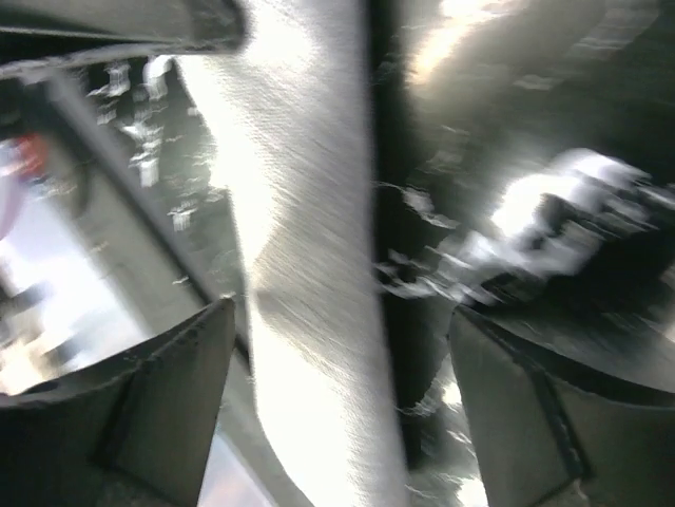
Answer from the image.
Q1. Is the distance from the camera to pixel (x=44, y=270) smaller than the distance from the camera to the napkin near (x=306, y=243)?
A1. no

Q2. Can you see whether pixel (x=445, y=346) or pixel (x=182, y=223) is farther from the camera?
A2. It's pixel (x=182, y=223).

Q3. Pixel (x=429, y=413) vs pixel (x=351, y=231): is the first one nearer the camera?
A3. no

Q4. Distance of pixel (x=253, y=223) from the lens? Roughly is fine.
A4. Pixel (x=253, y=223) sits about 133 millimetres away.

Q5. Estimate the true distance between the napkin near (x=306, y=243) and pixel (x=351, y=231). Roughly is fine.
A5. ~15 millimetres

